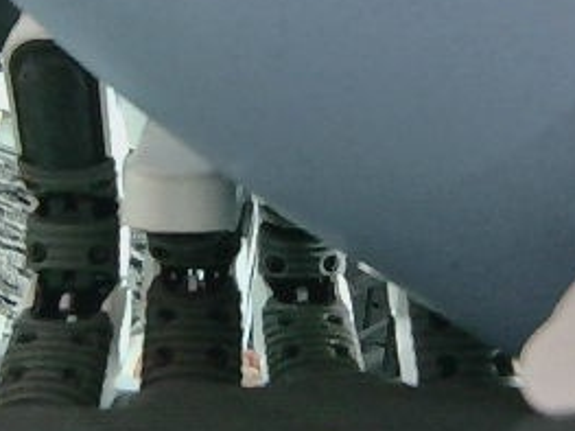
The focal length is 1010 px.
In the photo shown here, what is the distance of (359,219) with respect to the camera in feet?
0.366

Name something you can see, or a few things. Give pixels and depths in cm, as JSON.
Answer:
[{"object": "cup", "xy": [394, 20], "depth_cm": 9.7}]

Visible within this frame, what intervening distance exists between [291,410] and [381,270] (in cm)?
1.9

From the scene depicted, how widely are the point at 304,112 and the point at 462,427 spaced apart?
1.46 inches

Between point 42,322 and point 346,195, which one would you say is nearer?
point 346,195

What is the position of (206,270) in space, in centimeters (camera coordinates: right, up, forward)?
(-1.4, -1.0, 18.1)

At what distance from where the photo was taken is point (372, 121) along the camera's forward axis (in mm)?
102

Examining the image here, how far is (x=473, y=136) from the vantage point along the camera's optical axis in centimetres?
9.9

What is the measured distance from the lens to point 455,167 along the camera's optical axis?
0.101 m

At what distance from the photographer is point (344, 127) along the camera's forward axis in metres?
0.103

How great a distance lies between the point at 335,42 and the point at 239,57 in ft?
0.035

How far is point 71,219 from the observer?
0.582 feet

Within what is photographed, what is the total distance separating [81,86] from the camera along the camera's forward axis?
0.170m

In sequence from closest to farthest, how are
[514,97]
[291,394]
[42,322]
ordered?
1. [514,97]
2. [291,394]
3. [42,322]

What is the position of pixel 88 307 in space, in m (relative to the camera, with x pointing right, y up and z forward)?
(-0.035, -0.016, 0.176)

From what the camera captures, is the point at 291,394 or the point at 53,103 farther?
the point at 53,103

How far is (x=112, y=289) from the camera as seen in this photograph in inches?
7.11

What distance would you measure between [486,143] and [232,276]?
11.0cm
